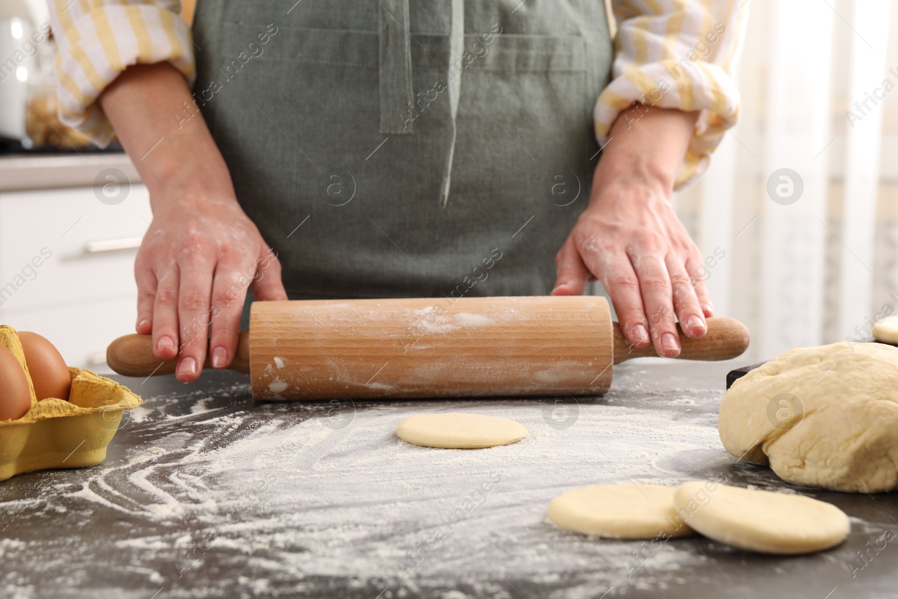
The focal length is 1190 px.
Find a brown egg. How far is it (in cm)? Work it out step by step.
Position in the image: (45, 367)
Endpoints: (26, 330), (65, 401)
Span in the image = sqrt((65 - 26)**2 + (401 - 330)**2) = 81 px
Real span ~ 4.9 cm
Distance from the camera = focal length * real span / span in the image = 1190 * 4.9 / 81 = 72.0 cm
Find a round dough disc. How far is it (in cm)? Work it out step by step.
Position in the image: (761, 518)
Endpoints: (673, 502), (848, 533)
Span in the image = sqrt((848 - 673)**2 + (533 - 502)**2) = 178 px
Real span ~ 9.2 cm
Distance from the camera = focal length * real span / span in the image = 1190 * 9.2 / 178 = 61.5 cm
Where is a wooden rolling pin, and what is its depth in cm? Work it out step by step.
Position in the image: (434, 350)
Endpoints: (106, 354), (748, 341)
Span in the image = sqrt((748 - 106)**2 + (354 - 341)**2) = 642 px
Real span ~ 45.4 cm
Distance from the camera = focal length * real span / span in the image = 1190 * 45.4 / 642 = 84.2 cm
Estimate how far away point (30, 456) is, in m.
0.704
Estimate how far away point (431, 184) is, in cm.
99.7
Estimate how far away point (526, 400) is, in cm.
84.7
